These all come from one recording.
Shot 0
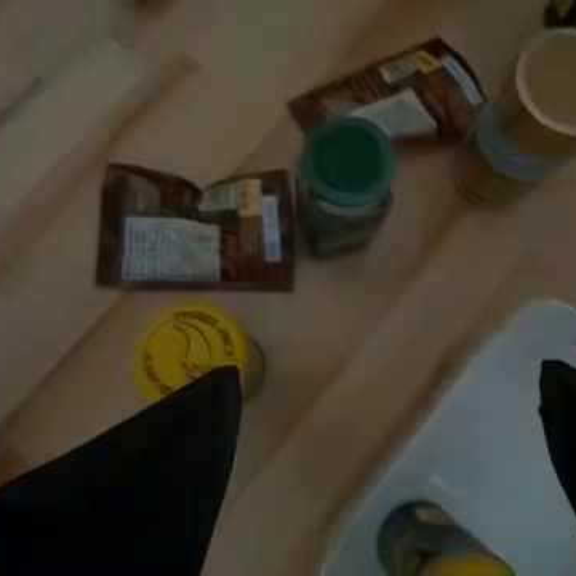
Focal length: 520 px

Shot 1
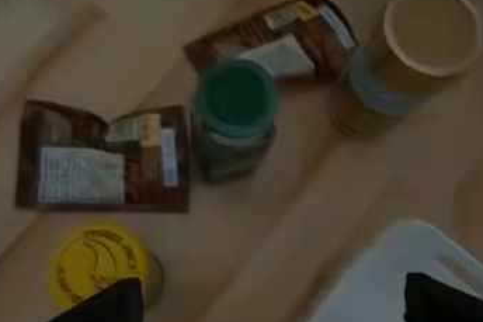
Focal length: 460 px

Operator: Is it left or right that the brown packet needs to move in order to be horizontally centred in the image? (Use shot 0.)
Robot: Right
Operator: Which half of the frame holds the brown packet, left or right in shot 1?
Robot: Left
